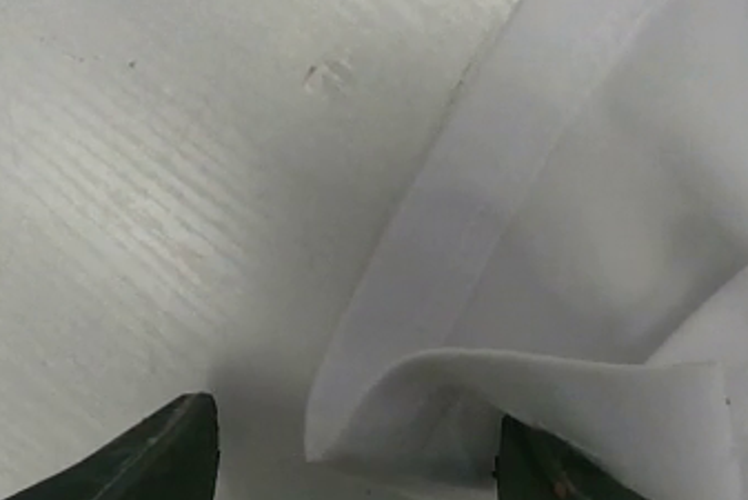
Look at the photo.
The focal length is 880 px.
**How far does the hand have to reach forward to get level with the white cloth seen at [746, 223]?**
2.1 cm

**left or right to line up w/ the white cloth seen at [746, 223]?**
right

